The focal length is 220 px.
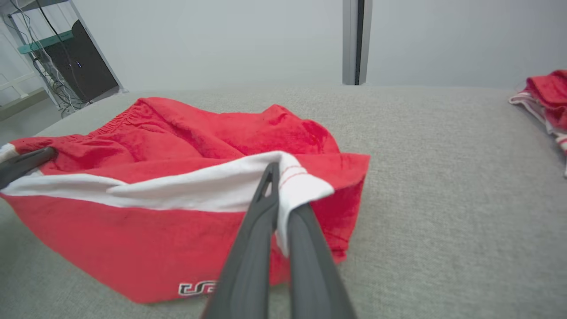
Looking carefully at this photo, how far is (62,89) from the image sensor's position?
4.956ft

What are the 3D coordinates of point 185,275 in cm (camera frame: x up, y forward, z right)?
(-7.0, 12.6, -5.7)

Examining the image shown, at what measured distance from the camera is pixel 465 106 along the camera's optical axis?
245 millimetres

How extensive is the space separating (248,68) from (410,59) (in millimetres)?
466

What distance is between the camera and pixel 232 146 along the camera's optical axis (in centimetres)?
20.9

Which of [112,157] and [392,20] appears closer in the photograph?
[112,157]

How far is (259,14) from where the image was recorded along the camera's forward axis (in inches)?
23.25

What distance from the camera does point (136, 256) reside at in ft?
0.449

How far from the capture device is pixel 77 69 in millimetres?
1457

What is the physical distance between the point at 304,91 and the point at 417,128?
0.591 ft

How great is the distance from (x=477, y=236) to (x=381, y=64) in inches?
21.46

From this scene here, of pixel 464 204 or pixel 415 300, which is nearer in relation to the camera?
pixel 415 300

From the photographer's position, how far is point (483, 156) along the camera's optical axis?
0.584ft

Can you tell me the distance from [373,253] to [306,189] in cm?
8.8

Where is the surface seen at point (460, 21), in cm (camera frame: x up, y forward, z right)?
(29.4, 45.4, 38.7)

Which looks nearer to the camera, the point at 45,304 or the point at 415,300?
the point at 415,300

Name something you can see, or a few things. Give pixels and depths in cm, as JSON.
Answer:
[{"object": "small white logo", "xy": [197, 287], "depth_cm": 12.5}, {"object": "garment", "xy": [186, 150], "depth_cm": 20.5}]

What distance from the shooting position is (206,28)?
670mm
